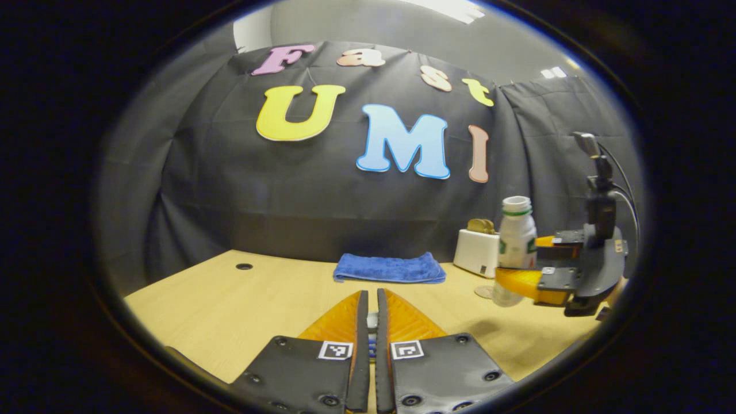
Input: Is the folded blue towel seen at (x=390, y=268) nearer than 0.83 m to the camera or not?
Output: yep
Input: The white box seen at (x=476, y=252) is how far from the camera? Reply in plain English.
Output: The white box seen at (x=476, y=252) lies at roughly 0.563 m from the camera.
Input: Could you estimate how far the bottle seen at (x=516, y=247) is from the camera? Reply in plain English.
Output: The distance between the lens and the bottle seen at (x=516, y=247) is 0.193 m.
